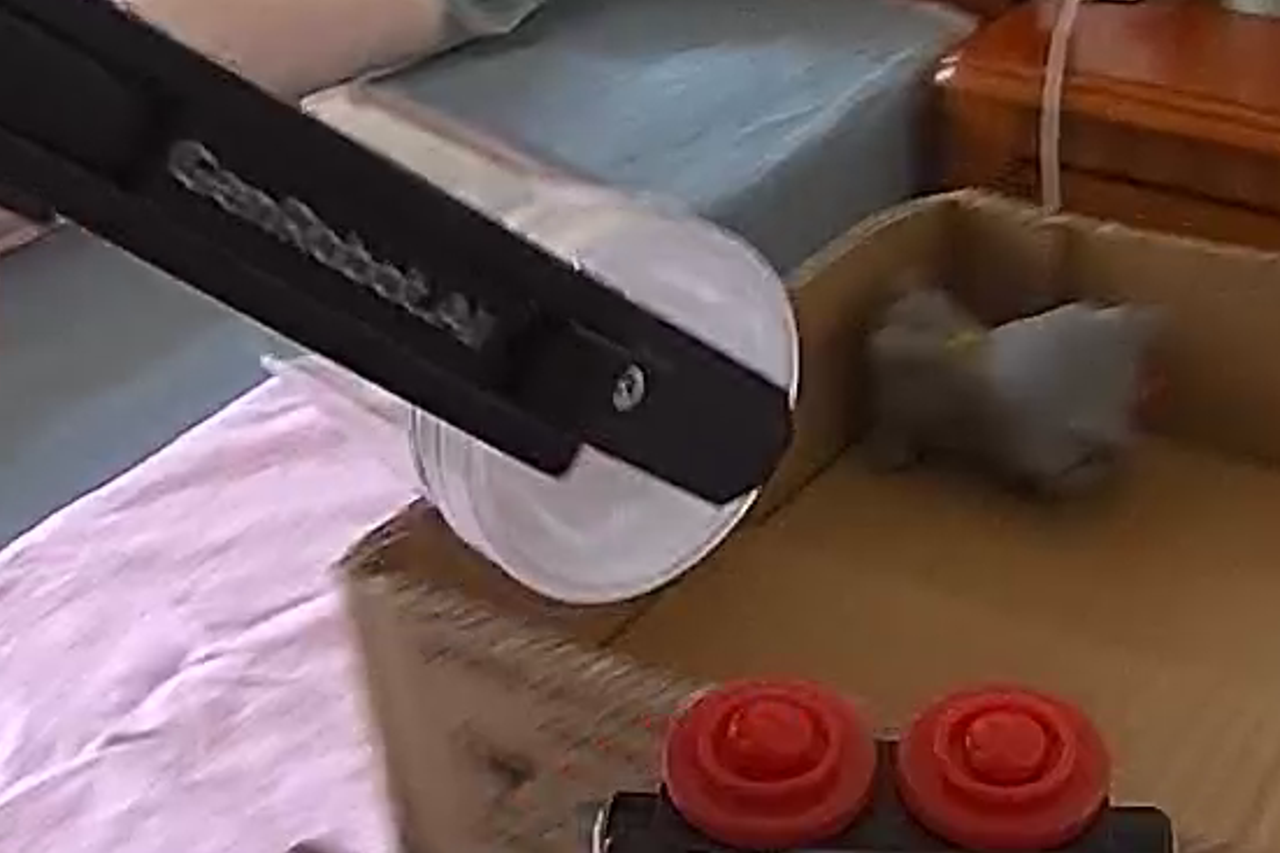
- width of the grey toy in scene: 4.2 cm
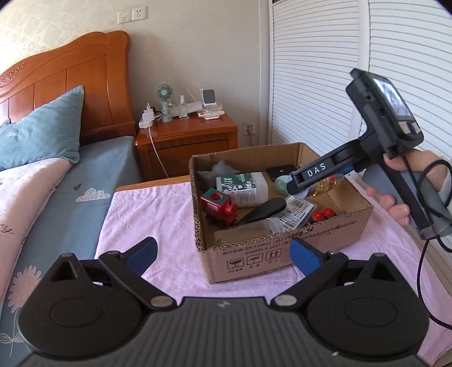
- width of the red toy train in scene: 4.3 cm
